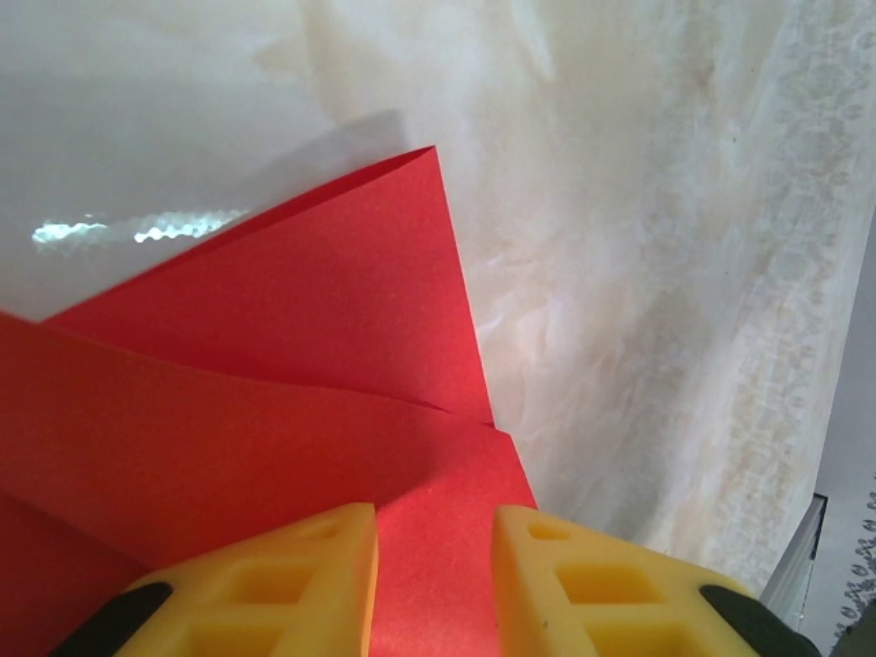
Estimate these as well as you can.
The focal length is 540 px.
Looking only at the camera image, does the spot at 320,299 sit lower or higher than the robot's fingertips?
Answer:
Higher.
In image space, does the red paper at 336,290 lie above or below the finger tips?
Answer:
Above.
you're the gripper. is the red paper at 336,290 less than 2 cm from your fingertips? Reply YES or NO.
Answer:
NO.
